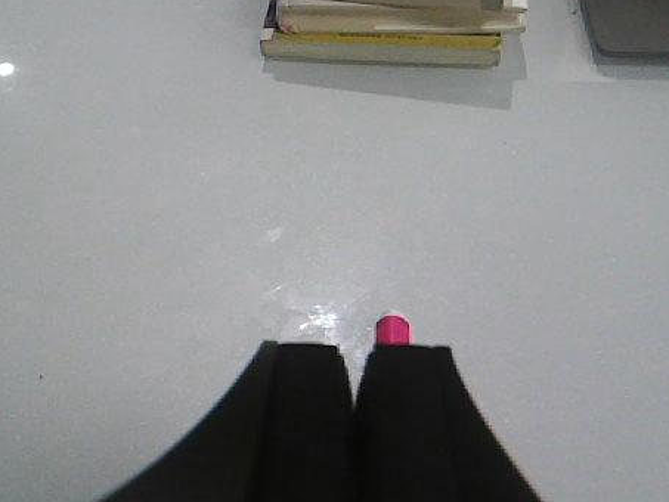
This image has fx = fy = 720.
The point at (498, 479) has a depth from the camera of 84 millimeters.
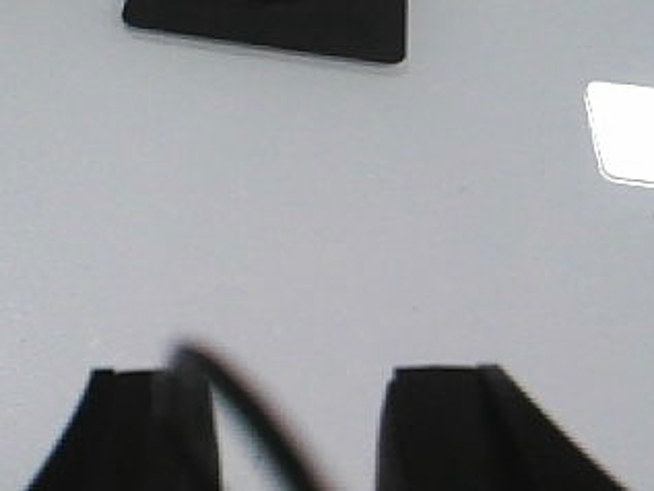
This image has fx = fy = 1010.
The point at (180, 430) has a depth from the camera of 98 millimeters.
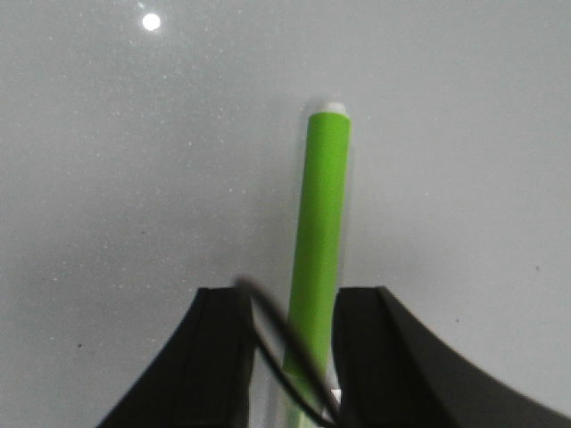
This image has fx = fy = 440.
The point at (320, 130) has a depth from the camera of 159 millimeters.
